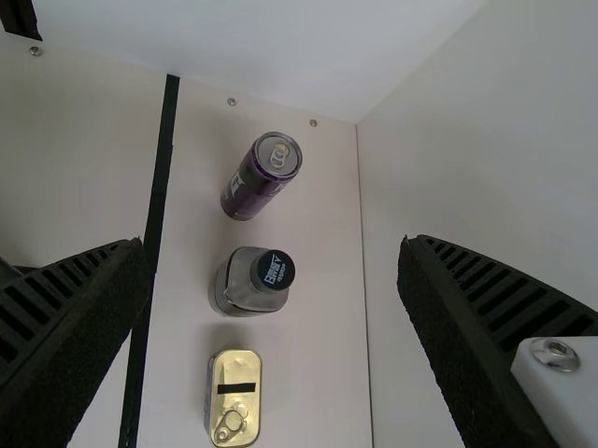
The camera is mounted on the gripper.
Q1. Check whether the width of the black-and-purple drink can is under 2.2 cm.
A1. No

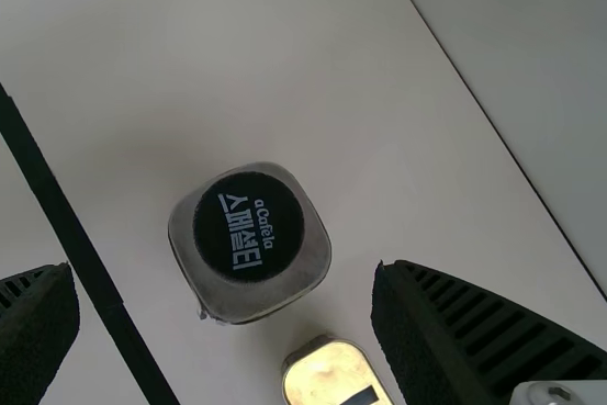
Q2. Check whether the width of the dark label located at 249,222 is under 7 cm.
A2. Yes

